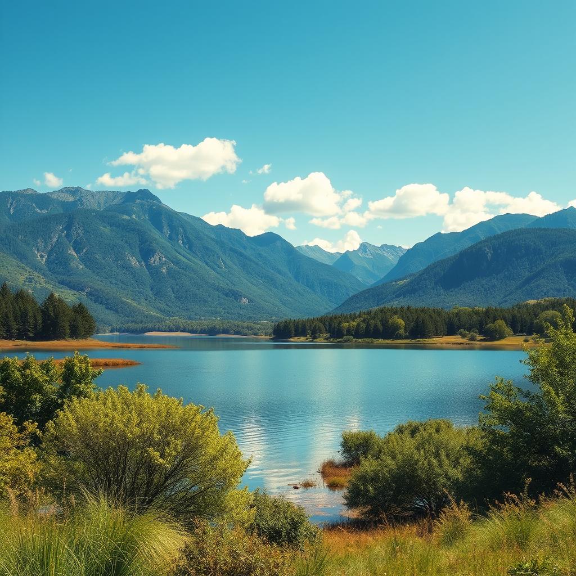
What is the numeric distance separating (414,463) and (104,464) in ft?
55.0

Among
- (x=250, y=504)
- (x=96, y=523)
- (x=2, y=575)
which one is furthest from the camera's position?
(x=250, y=504)

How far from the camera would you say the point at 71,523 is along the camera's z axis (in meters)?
9.55

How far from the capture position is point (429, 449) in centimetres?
2817

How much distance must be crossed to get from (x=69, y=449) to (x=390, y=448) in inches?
773

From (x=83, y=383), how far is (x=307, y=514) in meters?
15.7

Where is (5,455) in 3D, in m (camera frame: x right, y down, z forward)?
(-11.88, 7.07, 20.52)

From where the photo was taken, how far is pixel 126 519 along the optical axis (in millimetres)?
10000

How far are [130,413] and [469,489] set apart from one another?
615 inches

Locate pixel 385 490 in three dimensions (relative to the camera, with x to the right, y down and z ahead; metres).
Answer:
(5.48, 11.46, 27.53)

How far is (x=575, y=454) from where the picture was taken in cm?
1961

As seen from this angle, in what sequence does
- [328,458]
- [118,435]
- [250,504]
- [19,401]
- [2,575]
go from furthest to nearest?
1. [328,458]
2. [19,401]
3. [250,504]
4. [118,435]
5. [2,575]

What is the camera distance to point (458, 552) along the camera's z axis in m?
11.7

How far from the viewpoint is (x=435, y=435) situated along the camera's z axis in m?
29.8

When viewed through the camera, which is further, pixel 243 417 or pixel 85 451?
pixel 243 417

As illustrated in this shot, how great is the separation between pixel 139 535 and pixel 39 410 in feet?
78.1

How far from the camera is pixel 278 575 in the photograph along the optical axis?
8.12 meters

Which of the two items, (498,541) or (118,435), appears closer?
(498,541)

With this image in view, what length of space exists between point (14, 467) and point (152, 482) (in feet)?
19.4

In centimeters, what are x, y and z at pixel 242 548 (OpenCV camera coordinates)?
(-81, 460, 859)

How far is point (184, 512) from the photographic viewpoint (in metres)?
19.0

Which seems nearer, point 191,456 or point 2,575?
point 2,575

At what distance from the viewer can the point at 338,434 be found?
166 ft
